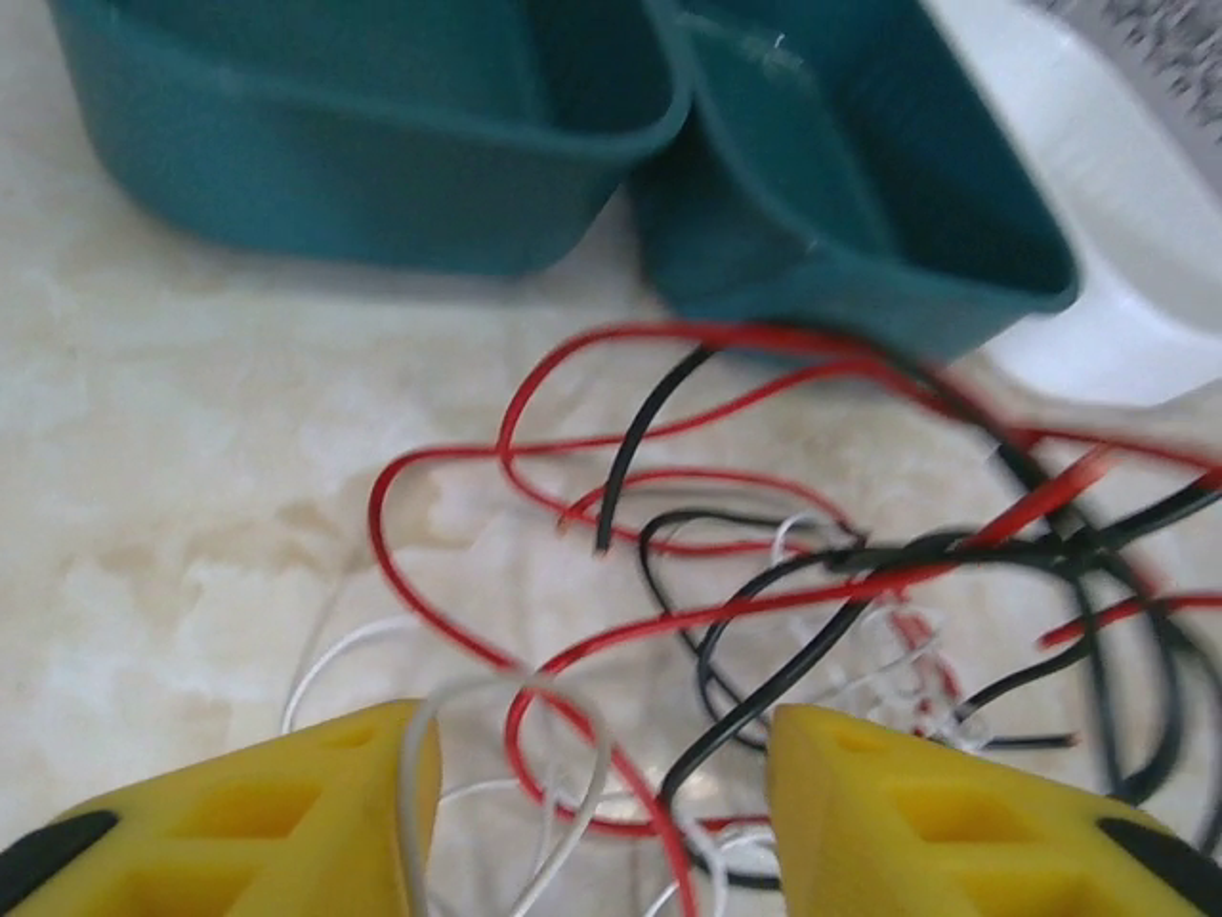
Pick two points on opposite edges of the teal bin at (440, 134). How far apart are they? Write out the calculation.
Physical size: about 14.1 cm
Edges: (92, 137), (673, 137)
Apparent size = 673 - 92 = 581 px
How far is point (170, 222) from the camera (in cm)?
19.0
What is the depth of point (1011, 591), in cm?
27.0
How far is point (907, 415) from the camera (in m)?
0.295
